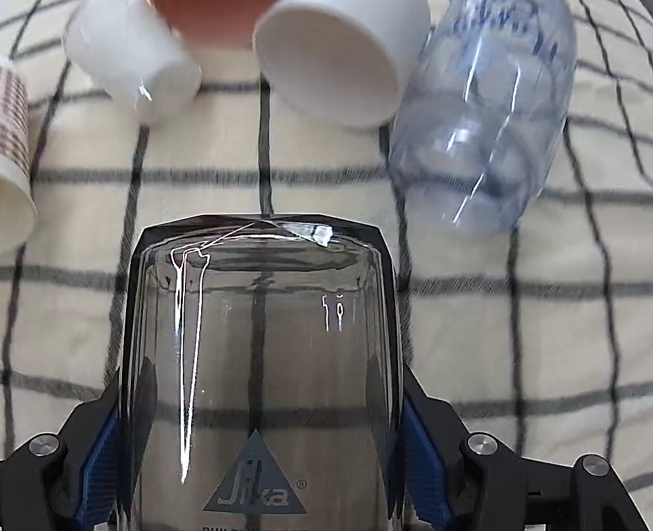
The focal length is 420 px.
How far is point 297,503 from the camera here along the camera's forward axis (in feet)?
0.25

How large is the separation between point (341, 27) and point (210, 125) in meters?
0.08

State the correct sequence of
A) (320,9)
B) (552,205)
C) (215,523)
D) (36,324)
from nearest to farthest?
(215,523) → (320,9) → (36,324) → (552,205)

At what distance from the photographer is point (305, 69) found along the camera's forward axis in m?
0.17

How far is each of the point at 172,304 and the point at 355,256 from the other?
4.3 centimetres

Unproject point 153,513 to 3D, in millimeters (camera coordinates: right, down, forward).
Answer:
(-35, 54, 72)

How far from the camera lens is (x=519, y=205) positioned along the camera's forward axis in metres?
0.15

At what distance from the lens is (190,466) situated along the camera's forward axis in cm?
7.6

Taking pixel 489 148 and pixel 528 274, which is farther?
pixel 528 274

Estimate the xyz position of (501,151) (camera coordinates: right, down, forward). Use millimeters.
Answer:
(62, -39, 134)

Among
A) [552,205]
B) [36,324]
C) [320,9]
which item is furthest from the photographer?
[552,205]

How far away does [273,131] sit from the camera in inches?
7.45

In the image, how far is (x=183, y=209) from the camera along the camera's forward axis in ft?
0.58

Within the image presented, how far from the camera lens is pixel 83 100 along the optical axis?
0.19 meters

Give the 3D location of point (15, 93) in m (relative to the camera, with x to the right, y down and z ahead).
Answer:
(-0.152, -0.086, 0.152)

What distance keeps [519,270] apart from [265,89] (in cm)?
15.0

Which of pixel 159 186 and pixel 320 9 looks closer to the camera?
pixel 320 9

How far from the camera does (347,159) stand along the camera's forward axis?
18.7 centimetres

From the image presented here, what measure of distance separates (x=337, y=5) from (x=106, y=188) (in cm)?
13.2

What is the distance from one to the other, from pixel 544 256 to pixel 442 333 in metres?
0.07

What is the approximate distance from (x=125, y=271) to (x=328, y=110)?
0.12 meters

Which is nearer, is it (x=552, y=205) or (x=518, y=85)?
(x=518, y=85)

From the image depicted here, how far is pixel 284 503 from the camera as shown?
7.6cm
